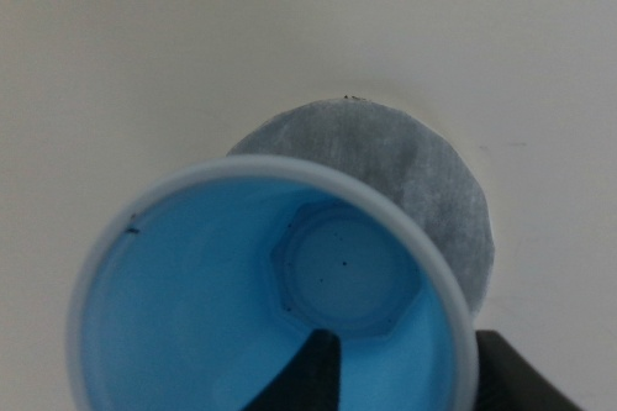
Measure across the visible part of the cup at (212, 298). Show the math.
Physical size ≈ 12.6 cm
Edges: (74, 298), (463, 299)
Apparent size = √((463 − 74)² + (299 − 298)²) = 389 px
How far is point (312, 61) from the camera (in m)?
0.165
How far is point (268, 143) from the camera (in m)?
0.166
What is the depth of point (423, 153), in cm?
15.9
